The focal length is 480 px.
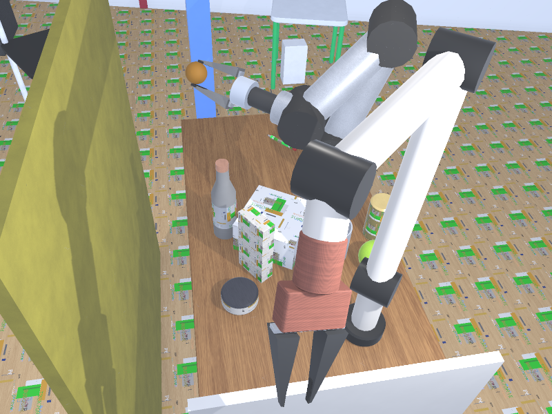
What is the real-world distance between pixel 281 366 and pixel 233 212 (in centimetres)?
60.1

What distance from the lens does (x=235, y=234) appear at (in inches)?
45.74

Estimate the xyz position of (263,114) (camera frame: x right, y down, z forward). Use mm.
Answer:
(-43, -313, 1625)

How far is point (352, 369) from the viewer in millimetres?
992

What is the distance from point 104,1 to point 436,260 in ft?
5.305

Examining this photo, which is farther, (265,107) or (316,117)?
(265,107)

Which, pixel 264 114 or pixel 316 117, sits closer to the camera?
pixel 316 117

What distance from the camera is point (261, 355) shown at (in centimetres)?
100.6

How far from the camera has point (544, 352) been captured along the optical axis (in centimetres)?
179.3

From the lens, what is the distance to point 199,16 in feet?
7.582

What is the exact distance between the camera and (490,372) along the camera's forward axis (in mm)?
854

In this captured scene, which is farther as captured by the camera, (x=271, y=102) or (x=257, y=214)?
(x=271, y=102)

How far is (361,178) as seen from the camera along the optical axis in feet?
1.739

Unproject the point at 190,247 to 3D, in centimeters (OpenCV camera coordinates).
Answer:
(-21.5, 10.2, 120.4)

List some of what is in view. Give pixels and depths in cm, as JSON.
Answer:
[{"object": "can", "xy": [239, 296], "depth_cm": 106.5}, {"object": "box", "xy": [255, 243], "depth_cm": 105.5}, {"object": "ball", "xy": [196, 72], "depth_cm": 120.4}, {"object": "bottle", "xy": [223, 201], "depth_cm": 113.0}]

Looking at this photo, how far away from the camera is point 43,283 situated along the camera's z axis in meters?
0.577

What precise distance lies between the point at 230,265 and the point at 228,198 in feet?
0.551

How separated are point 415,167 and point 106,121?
0.709 meters
